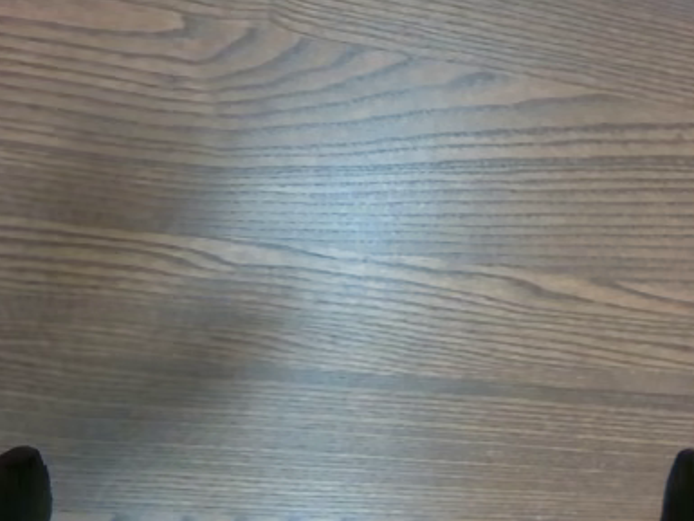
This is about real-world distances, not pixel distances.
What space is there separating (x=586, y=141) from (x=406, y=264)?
14.4 cm

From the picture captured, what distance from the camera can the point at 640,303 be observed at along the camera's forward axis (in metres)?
0.39

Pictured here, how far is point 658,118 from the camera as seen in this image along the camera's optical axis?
1.274 ft

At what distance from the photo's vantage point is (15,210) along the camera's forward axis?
1.036 ft

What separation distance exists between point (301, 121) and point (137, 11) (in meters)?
0.11

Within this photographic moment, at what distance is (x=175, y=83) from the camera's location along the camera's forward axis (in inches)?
12.97

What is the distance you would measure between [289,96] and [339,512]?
0.25 metres

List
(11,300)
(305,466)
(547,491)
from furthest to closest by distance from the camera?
(547,491) > (305,466) > (11,300)

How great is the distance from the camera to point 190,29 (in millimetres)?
330

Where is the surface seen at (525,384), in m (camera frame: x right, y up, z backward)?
(0.116, -0.081, -0.377)

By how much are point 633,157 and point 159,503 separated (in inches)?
14.48

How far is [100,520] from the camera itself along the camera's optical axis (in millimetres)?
330

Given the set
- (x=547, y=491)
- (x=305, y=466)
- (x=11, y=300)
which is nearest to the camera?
(x=11, y=300)

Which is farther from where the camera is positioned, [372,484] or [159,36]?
[372,484]

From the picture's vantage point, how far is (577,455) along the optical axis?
387mm

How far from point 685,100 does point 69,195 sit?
1.287 feet

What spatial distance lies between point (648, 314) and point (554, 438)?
0.11m

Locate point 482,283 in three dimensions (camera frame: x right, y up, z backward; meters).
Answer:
(0.085, -0.015, -0.369)

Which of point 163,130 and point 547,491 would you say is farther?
point 547,491

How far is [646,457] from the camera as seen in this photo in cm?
39.7

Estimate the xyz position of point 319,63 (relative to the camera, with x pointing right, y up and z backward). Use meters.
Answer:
(-0.016, 0.114, -0.344)

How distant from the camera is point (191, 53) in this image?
330mm

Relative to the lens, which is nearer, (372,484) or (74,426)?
(74,426)
